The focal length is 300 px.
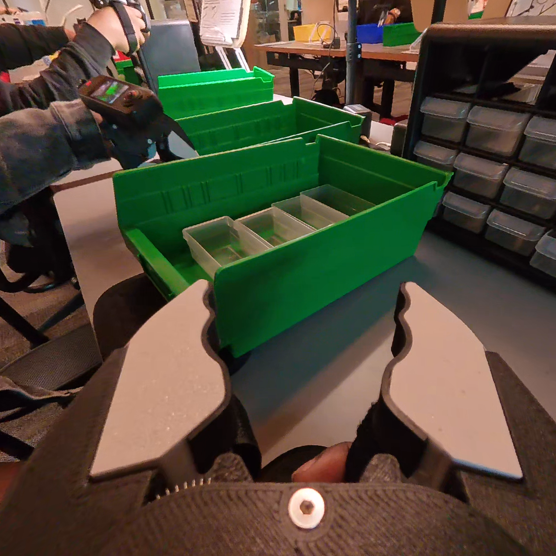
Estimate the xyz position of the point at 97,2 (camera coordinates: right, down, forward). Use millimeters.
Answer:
(-325, -509, 646)

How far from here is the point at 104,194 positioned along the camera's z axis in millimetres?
609

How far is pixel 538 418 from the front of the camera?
0.061m

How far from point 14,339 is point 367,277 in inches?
63.81

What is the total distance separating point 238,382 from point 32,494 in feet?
0.702

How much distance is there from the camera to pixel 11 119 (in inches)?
16.46

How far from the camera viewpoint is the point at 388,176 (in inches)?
14.66

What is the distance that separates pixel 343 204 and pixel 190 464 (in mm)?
418

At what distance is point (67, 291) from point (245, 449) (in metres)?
1.703

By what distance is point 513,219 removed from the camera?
1.019ft

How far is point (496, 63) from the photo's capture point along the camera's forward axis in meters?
0.289

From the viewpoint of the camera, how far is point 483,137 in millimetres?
314

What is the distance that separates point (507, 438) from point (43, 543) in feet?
0.289

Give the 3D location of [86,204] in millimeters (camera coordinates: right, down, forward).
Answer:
(-325, -122, 577)

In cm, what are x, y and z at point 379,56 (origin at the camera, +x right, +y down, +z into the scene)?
(63.5, -131.6, 186.4)

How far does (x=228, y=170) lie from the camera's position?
0.390m

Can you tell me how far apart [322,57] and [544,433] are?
2.908 m

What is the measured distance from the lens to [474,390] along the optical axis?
2.72 inches
